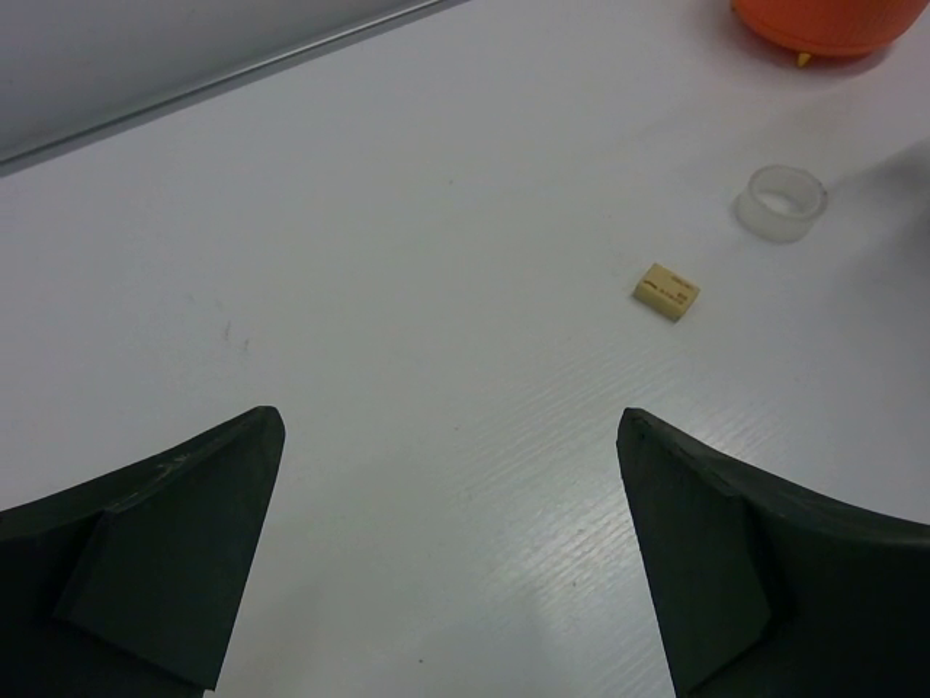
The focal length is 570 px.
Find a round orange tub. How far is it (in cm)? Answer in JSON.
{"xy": [818, 28], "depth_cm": 42.3}
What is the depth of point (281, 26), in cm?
49.5
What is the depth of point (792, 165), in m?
0.402
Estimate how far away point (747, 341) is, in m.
0.333
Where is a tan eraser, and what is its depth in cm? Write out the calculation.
Pixel: (663, 290)
Opposite edges: (643, 278), (689, 306)
Size in pixels = √((689 - 643)² + (306 - 278)²) = 54 px
Physical size ≈ 3.1 cm
Depth = focal length · physical size / size in pixels = 570 · 3.1 / 54 = 32.7 cm
